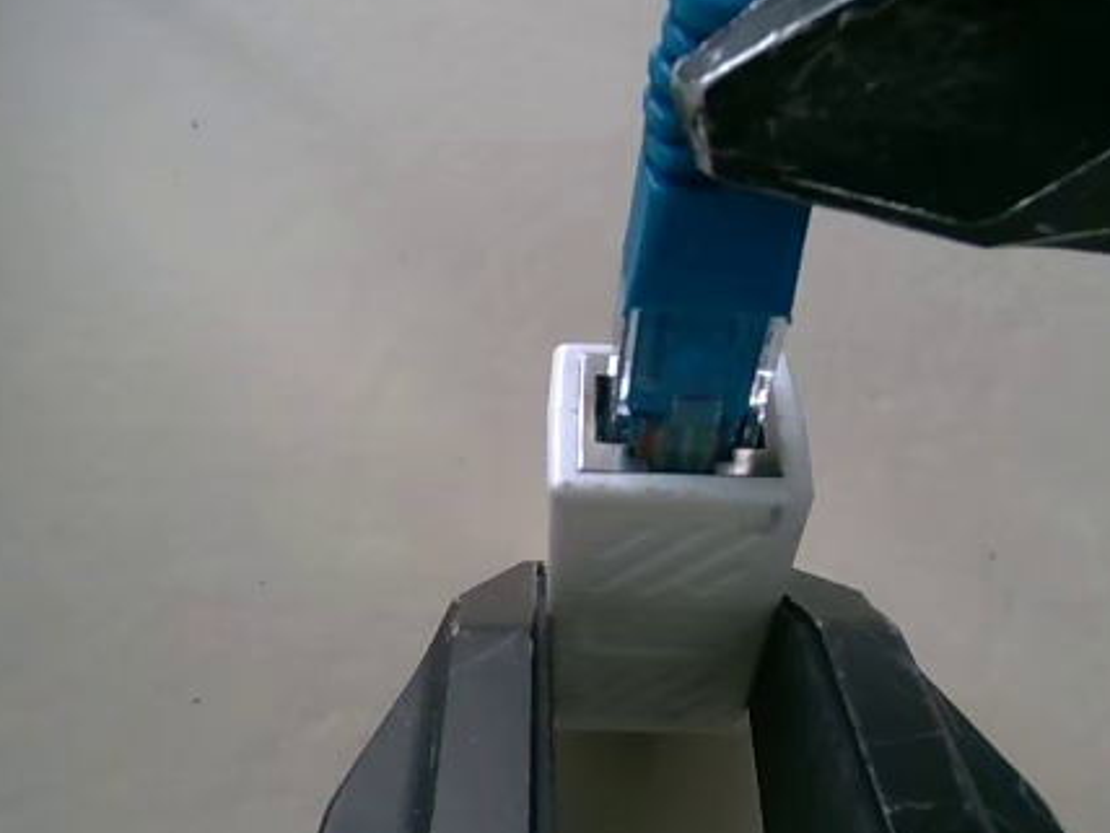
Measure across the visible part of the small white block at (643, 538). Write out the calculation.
Physical size: about 2.0 cm
Edge pixels: (551, 538), (800, 538)
Size in the image = 800 - 551 = 249 px
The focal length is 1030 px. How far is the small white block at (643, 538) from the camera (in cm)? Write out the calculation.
Distance from the camera = focal length * physical size / size in the image = 1030 * 2.0 / 249 = 8.3 cm
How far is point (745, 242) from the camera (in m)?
0.069
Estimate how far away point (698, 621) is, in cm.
8.6
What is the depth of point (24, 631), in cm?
10.5
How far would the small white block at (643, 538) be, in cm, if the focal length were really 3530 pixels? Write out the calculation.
Distance from the camera = focal length * physical size / size in the image = 3530 * 2.0 / 249 = 28.4 cm
